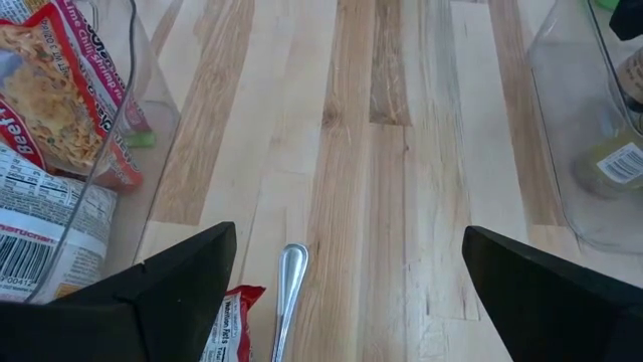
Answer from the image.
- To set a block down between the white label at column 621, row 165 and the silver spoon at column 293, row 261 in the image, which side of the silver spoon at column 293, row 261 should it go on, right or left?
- right
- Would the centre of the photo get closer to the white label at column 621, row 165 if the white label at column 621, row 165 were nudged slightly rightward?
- no
